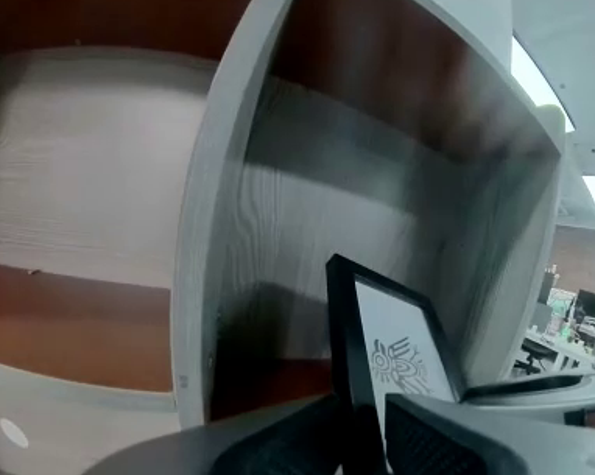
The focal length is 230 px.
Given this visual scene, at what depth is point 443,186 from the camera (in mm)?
249

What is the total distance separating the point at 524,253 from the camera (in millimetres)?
154

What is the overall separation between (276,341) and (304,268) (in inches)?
3.12

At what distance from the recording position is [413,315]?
135 millimetres

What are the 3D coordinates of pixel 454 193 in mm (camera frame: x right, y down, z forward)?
(190, -62, 252)

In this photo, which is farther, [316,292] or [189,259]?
[316,292]

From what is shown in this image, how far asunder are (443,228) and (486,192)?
6.9 cm

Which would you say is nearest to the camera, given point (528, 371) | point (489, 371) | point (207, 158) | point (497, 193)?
point (207, 158)

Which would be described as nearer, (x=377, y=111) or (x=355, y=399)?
(x=355, y=399)

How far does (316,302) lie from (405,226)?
0.425 feet

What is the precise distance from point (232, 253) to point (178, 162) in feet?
0.284

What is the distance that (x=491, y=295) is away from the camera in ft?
0.586

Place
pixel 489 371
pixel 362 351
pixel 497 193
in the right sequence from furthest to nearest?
pixel 497 193, pixel 489 371, pixel 362 351

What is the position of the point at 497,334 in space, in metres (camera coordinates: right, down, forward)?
(0.191, 0.090, 0.160)

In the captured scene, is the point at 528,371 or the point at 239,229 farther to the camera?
the point at 528,371

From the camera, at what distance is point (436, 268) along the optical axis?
258 millimetres

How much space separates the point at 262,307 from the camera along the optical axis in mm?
217

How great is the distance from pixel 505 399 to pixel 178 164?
0.288 metres

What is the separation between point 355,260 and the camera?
0.766 ft

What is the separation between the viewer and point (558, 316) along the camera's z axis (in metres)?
1.067

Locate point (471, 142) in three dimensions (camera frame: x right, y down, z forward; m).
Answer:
(0.169, -0.105, 0.193)

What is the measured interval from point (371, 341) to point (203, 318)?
0.279ft

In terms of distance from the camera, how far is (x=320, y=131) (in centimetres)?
21.3
